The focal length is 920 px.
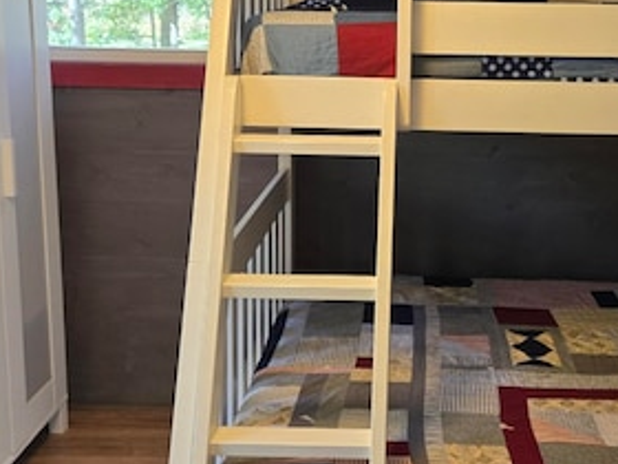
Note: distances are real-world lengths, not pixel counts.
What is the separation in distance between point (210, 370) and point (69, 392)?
1.85 meters

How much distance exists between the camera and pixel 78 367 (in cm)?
330

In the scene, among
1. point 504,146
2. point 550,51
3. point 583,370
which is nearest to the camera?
point 550,51

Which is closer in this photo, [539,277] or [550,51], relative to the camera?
[550,51]

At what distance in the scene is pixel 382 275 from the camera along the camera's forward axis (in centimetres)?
162

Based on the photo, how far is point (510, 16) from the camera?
1.69 meters

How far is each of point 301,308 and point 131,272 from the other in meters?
0.85

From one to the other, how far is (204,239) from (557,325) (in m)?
1.15

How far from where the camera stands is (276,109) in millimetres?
1708

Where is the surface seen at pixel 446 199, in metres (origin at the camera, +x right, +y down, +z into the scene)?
(0.45, -0.10, 2.94)

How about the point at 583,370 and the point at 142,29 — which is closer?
the point at 583,370

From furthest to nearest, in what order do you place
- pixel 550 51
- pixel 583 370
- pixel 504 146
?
pixel 504 146, pixel 583 370, pixel 550 51

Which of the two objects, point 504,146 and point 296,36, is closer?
point 296,36

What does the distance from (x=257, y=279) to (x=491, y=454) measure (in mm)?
569

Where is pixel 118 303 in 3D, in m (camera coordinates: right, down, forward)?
(-0.62, 0.23, 3.22)

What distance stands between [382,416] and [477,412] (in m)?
0.45

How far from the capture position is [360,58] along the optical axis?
1.76 metres

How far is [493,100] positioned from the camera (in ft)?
5.70

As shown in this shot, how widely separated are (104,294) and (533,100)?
1907 millimetres

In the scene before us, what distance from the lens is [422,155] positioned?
114 inches

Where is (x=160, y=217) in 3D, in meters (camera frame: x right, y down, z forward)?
(-0.48, -0.05, 3.13)

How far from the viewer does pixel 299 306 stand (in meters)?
2.57

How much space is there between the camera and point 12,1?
8.68 ft
